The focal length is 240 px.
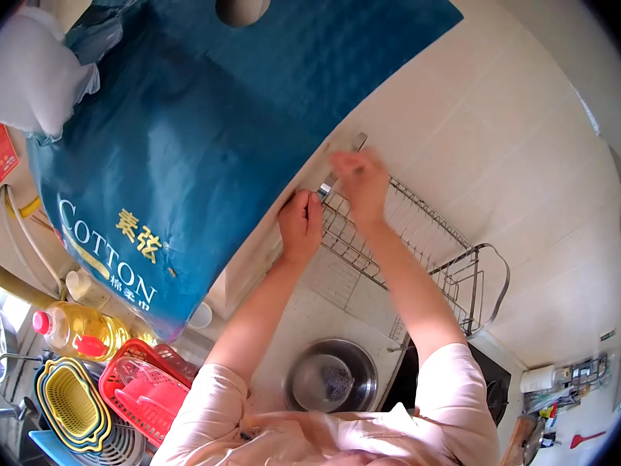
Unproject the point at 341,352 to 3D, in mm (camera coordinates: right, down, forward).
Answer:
(78, 291, 528)

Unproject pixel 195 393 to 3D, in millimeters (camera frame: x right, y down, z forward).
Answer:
(-145, 206, 226)

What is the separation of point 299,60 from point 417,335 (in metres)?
0.339

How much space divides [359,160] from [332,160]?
4.5cm

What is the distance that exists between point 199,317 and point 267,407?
0.264m

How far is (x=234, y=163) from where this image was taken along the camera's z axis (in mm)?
64

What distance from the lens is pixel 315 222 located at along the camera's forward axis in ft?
1.073

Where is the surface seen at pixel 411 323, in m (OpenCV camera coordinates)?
(0.141, 0.124, 0.294)

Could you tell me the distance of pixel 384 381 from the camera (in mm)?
556

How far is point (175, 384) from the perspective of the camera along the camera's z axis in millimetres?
288

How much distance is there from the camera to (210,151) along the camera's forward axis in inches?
2.40

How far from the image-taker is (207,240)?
68mm

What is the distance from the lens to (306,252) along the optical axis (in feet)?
1.092

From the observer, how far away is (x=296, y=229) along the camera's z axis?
33.0 cm

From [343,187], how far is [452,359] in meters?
0.272

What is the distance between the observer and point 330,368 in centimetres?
48.2

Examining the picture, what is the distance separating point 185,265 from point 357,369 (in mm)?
571
